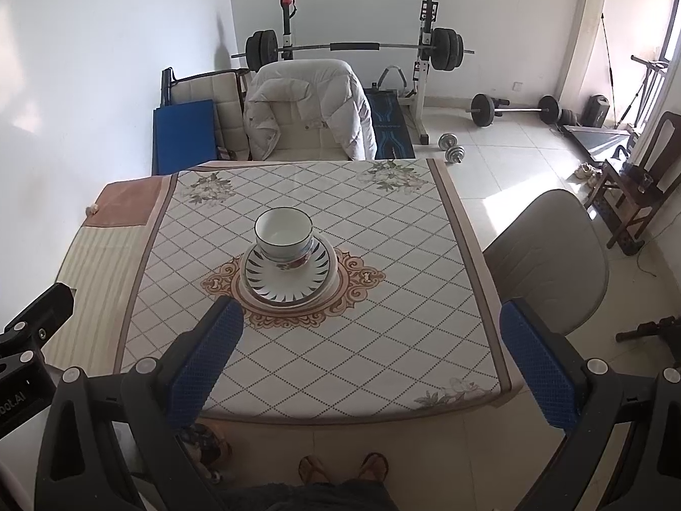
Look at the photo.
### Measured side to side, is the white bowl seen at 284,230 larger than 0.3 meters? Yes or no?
No.

